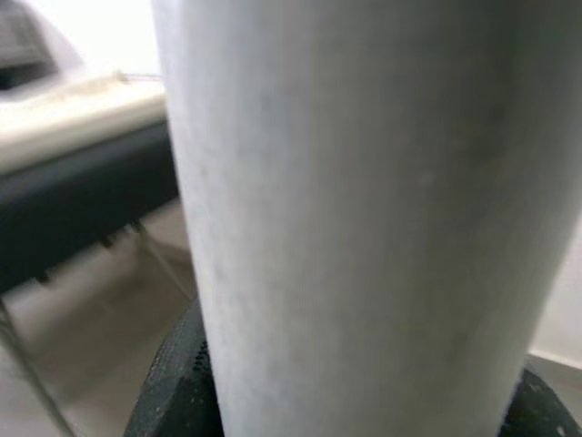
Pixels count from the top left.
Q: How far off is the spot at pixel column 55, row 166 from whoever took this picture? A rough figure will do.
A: The spot at pixel column 55, row 166 appears at a camera distance of 46 centimeters.
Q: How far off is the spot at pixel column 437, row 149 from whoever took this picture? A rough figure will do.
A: The spot at pixel column 437, row 149 appears at a camera distance of 5 centimeters.
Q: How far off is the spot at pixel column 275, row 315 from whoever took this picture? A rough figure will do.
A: The spot at pixel column 275, row 315 appears at a camera distance of 6 centimeters.
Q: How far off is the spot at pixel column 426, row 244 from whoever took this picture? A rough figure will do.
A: The spot at pixel column 426, row 244 appears at a camera distance of 5 centimeters.
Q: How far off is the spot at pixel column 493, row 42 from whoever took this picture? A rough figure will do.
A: The spot at pixel column 493, row 42 appears at a camera distance of 4 centimeters.
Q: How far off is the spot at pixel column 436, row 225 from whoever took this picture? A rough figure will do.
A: The spot at pixel column 436, row 225 appears at a camera distance of 5 centimeters.
